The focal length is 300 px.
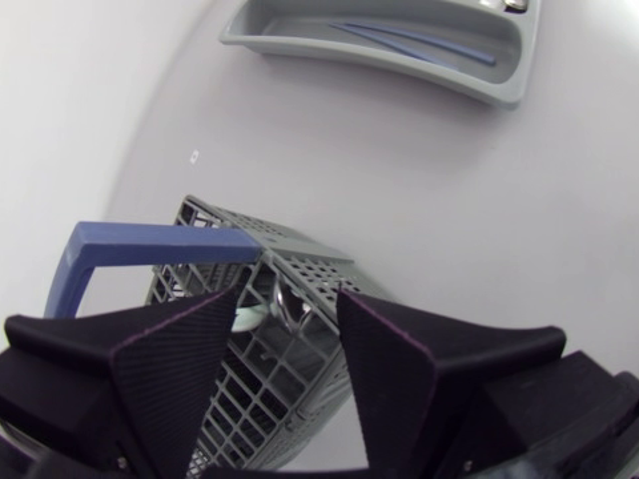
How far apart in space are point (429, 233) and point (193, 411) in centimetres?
19.9

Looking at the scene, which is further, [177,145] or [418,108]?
[177,145]

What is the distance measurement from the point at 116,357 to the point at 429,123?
0.840 feet

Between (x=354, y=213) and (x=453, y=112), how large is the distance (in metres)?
0.122

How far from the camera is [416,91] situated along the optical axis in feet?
0.776

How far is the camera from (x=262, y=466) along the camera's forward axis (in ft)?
0.494

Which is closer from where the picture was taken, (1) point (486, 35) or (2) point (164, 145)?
(1) point (486, 35)

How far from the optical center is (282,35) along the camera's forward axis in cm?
33.1

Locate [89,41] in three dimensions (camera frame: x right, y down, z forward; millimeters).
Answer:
(-428, -368, 351)

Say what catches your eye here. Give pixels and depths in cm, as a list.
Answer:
- cutlery basket (280, 379): 13.4 cm

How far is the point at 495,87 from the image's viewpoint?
0.553ft

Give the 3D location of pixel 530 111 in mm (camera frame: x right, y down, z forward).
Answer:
(172, -97, 182)

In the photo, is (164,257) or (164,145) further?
(164,145)

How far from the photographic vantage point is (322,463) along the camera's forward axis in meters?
0.238

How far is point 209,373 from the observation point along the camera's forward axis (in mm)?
85

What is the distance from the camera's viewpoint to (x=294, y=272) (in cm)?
14.1

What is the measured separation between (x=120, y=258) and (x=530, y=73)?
303 millimetres

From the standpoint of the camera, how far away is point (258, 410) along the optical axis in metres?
0.141
